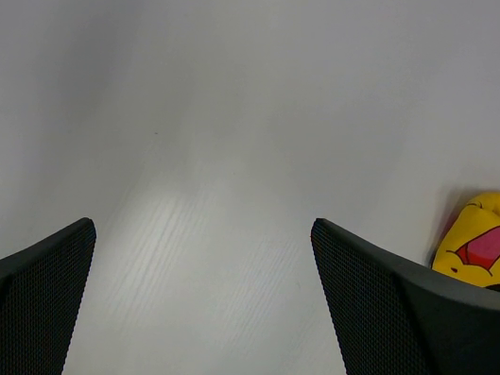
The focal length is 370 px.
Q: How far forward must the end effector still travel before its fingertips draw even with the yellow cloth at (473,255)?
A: Approximately 0.102 meters.
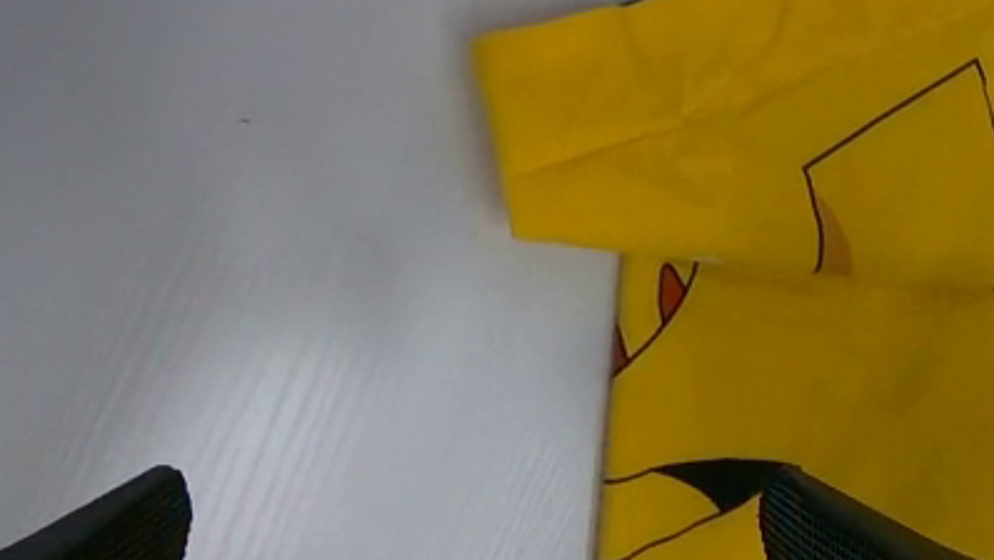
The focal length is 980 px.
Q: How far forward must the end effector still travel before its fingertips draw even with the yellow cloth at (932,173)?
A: Approximately 0.202 meters.
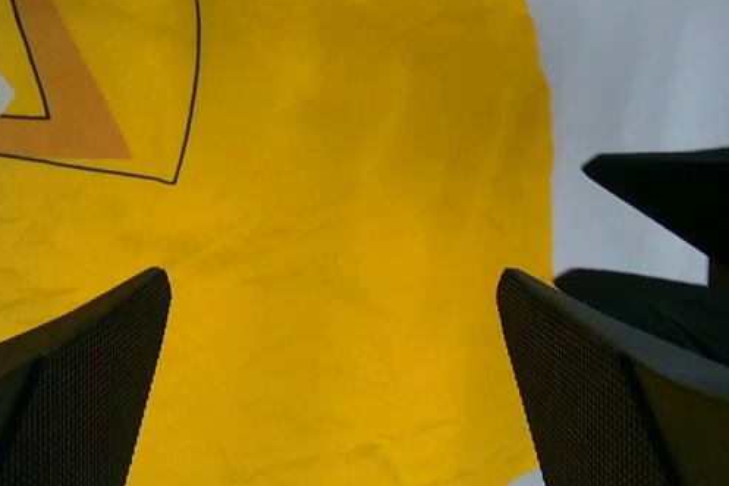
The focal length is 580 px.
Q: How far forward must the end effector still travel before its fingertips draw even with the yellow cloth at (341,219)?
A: Approximately 0.136 meters.
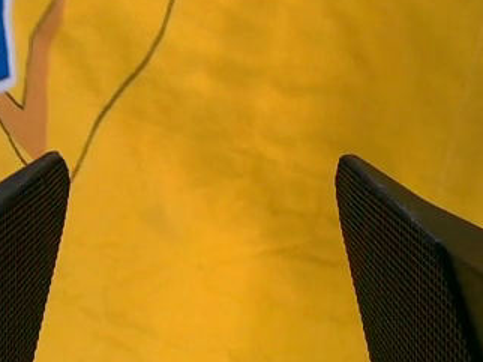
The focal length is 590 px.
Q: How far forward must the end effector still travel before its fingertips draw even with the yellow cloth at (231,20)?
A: Approximately 0.138 meters.
